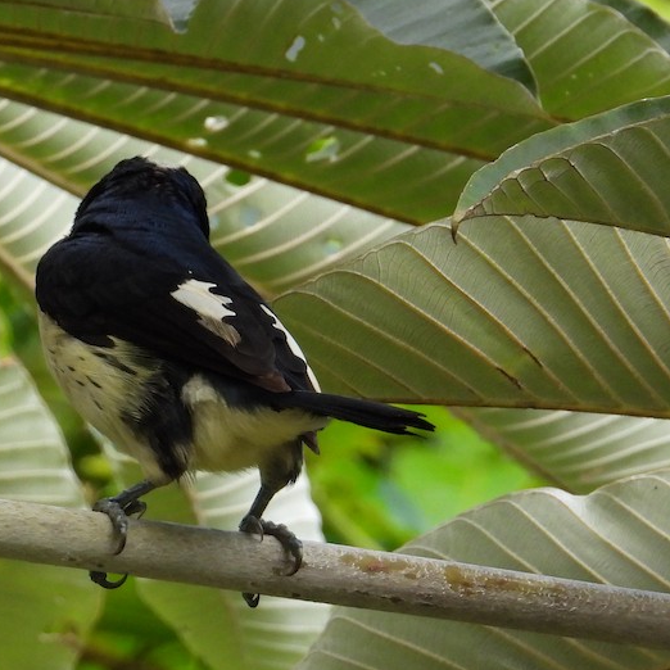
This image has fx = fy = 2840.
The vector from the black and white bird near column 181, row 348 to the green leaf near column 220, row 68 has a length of 10.9 centimetres.
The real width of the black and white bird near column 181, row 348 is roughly 8.0 centimetres.
